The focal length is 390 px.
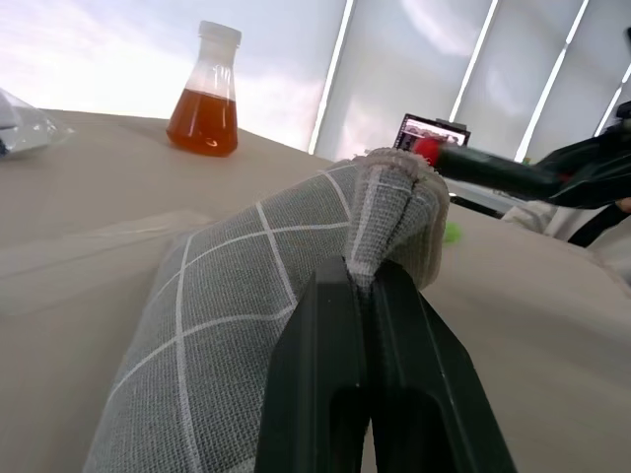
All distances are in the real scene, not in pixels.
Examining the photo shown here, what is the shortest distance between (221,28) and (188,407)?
52.0 centimetres

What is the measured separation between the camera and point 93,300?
180 mm

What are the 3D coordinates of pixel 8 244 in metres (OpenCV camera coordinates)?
(-0.163, 0.003, 0.204)

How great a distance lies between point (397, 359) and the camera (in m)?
0.062

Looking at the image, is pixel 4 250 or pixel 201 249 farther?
pixel 4 250

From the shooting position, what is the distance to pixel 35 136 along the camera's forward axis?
34.6 centimetres

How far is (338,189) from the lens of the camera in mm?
155

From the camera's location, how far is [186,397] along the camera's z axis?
0.288ft

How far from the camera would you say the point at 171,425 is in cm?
8.4

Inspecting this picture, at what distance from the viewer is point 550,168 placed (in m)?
0.221

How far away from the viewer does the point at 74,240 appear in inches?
8.93

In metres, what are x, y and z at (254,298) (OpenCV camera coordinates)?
(-0.018, 0.017, 0.112)

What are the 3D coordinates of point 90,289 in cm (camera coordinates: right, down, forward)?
(-10.9, 2.4, 18.7)

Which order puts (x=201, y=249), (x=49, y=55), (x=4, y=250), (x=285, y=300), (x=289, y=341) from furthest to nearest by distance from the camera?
(x=49, y=55)
(x=4, y=250)
(x=201, y=249)
(x=285, y=300)
(x=289, y=341)

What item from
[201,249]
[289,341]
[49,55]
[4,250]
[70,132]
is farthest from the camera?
[49,55]

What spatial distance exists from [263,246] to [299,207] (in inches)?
0.95

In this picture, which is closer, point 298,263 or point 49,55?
point 298,263

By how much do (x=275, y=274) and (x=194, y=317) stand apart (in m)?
0.027

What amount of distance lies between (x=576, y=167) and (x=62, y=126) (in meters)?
0.539

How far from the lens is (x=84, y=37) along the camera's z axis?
0.691 m

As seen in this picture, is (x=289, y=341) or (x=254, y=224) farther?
(x=254, y=224)

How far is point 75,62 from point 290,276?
788mm

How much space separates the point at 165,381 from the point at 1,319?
107 millimetres
